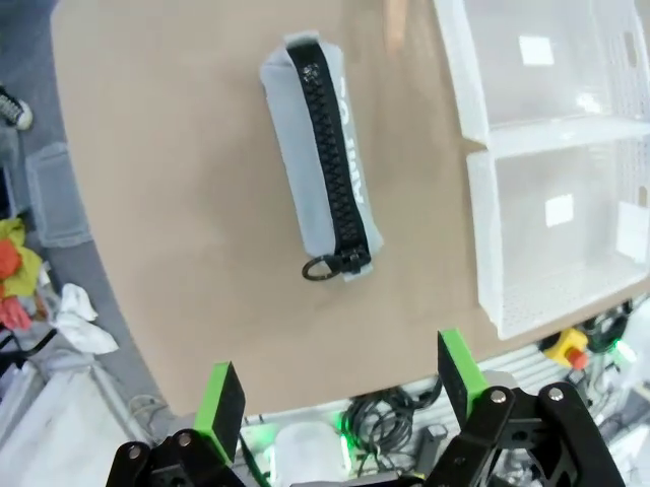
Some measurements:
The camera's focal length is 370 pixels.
### camera to pixel (190, 325) distance pls
It's about 421 millimeters away.

### Please report the distance between the lens and pixel (144, 424).
Somewhere near 1512 millimeters.

### 300 millimeters — is pixel (396, 345) closer than that to the camera? (yes/no)
No

### What depth does the camera see pixel (271, 460) at?
About 613 millimeters.

### does the camera sit more than 600 millimeters from pixel (546, 144)
(yes/no)
No

### What distance is pixel (147, 64) from the camera at?
The camera is 320 millimeters from pixel (147, 64).

